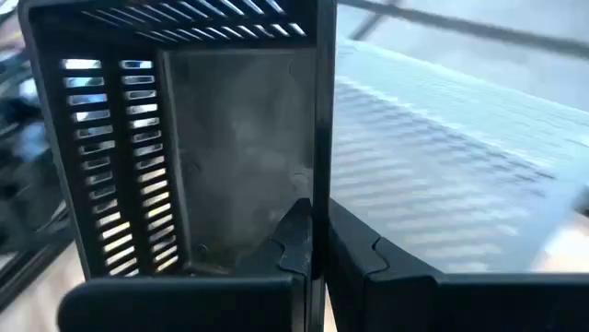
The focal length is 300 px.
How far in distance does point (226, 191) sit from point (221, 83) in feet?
0.234

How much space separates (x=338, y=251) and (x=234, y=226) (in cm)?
14.4

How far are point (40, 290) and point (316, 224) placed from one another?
0.674 metres

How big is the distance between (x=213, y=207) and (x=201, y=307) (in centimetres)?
18.4

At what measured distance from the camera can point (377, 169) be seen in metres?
0.398

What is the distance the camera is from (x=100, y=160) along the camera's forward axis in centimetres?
17.2

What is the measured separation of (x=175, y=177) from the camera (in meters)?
0.211

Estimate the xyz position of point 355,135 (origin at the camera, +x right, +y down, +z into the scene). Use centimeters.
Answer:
(9.2, -4.2, 43.7)

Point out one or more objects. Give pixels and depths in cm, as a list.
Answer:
- tray [321,175]: 8.9 cm

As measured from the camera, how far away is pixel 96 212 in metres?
0.171

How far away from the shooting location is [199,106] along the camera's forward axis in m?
0.196

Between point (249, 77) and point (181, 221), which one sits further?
point (181, 221)

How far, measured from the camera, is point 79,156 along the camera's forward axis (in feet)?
0.533

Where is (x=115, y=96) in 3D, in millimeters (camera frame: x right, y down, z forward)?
(-106, -40, 177)

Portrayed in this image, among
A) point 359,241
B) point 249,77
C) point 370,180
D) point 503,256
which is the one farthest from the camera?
point 370,180

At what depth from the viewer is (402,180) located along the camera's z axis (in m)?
0.378

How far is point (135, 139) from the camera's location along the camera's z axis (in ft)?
0.620

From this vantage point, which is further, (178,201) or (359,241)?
(178,201)
